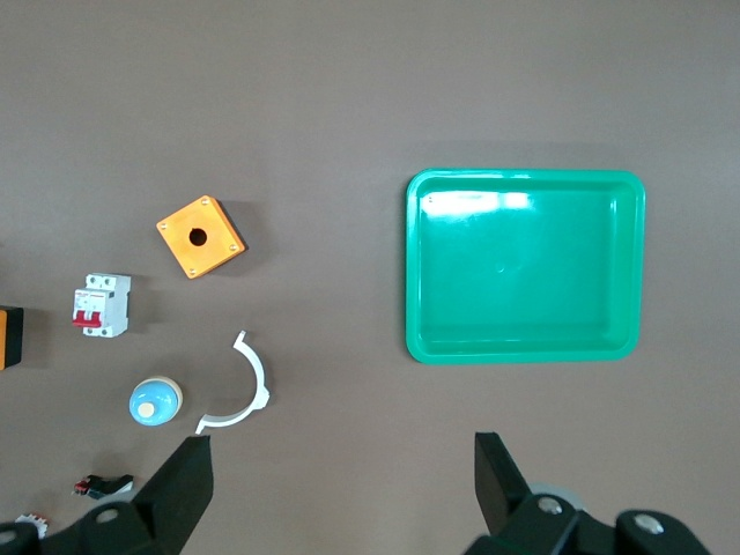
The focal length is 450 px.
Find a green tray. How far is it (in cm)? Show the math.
Pixel: (525, 257)
Edges: (407, 266), (641, 268)
Apparent span = sqrt((641 - 407)^2 + (268 - 266)^2) = 234 px
True span ≈ 32.9 cm
Distance = focal length * true span / apparent span = 450 * 32.9 / 234 = 63.3 cm
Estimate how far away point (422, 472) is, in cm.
65.3
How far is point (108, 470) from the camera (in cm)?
62.0
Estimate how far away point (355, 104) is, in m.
0.601
